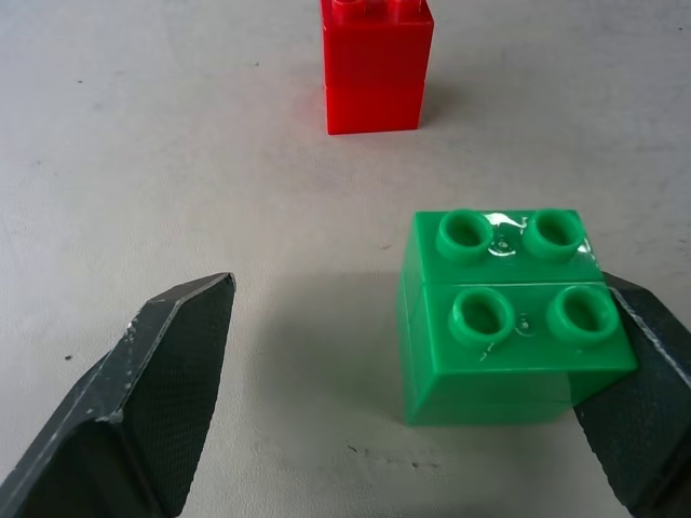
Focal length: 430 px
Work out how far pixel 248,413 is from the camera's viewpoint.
Estimated at 9.5 centimeters.
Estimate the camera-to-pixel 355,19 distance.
About 11.7 centimeters from the camera.
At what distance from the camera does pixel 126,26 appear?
About 18.3 centimeters.
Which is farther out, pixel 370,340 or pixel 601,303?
That would be pixel 370,340.
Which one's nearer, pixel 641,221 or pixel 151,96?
pixel 641,221
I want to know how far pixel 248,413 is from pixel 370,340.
Straight line: 3.3 centimeters.
